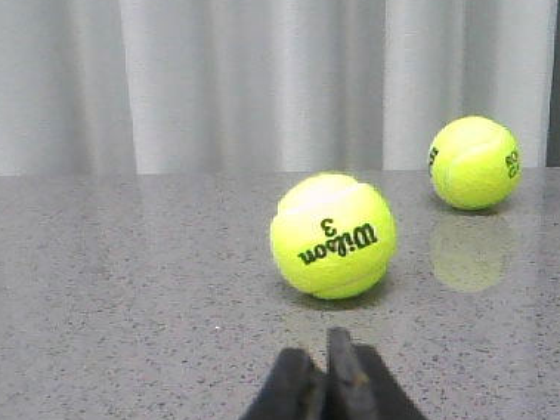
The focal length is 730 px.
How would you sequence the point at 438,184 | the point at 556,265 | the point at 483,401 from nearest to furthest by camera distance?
the point at 483,401 < the point at 556,265 < the point at 438,184

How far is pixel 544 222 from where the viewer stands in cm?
49.3

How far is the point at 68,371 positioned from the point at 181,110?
36.6 centimetres

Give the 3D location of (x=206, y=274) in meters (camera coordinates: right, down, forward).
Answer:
(-0.043, 0.038, 0.429)

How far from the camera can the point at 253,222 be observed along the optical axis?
0.518 metres

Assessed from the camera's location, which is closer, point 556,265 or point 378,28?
point 556,265

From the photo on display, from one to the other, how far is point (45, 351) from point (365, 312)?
6.14 inches

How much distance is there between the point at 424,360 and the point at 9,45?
1.570 feet

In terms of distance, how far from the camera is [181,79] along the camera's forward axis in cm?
65.0

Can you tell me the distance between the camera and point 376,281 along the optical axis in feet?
1.237

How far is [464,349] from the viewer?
1.080 feet

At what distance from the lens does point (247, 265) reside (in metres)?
0.441

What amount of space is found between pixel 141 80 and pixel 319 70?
154 millimetres

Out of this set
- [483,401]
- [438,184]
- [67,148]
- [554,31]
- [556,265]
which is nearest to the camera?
[483,401]

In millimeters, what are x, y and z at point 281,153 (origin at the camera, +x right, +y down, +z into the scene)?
(1, -51, 655)

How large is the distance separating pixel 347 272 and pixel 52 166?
40.8 centimetres

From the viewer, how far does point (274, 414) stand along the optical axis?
3.50 inches

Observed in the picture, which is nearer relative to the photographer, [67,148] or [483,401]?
[483,401]

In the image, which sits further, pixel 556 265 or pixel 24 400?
pixel 556 265

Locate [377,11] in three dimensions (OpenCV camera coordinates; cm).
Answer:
(8.3, -16.9, 62.2)

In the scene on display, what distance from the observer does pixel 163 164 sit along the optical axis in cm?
66.5

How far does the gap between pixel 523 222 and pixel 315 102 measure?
0.223 m

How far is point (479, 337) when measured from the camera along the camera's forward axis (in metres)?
0.339
